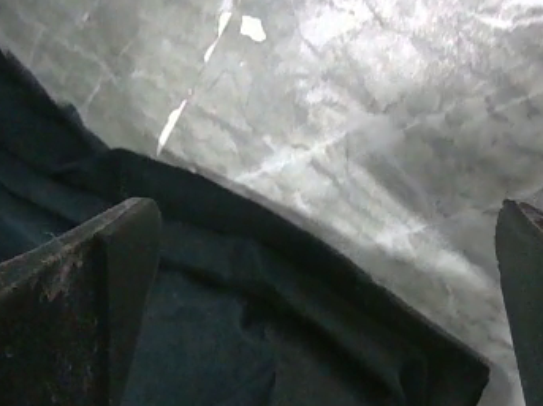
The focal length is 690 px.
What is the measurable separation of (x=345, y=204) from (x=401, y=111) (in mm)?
32

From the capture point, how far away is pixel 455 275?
6.45 inches

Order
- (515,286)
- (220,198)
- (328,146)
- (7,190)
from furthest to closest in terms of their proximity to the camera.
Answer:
(7,190) > (220,198) > (328,146) > (515,286)

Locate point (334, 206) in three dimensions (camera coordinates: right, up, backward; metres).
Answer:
(0.017, -0.001, -0.182)

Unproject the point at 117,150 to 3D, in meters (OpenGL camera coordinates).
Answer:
(-0.051, 0.018, -0.237)

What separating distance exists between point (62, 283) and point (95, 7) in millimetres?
138

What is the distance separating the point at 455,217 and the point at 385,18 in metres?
0.049

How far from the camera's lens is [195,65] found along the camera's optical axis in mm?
201

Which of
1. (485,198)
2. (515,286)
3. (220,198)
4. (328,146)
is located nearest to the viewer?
(515,286)

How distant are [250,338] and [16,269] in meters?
0.086

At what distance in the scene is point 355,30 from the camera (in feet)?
0.525

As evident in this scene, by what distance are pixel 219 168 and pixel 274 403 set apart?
0.068 meters

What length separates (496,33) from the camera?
0.137 metres

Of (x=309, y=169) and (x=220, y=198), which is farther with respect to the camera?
(x=220, y=198)

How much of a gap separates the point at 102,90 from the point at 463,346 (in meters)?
0.143

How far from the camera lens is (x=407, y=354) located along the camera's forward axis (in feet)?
0.532

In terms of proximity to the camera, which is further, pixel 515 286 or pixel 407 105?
pixel 407 105

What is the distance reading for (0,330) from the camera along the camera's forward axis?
9.2 centimetres

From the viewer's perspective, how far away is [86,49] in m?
0.233

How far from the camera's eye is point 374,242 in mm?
177

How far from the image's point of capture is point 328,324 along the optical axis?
172mm

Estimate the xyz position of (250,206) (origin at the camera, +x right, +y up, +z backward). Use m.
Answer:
(-0.005, -0.001, -0.202)

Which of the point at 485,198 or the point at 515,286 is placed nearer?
the point at 515,286
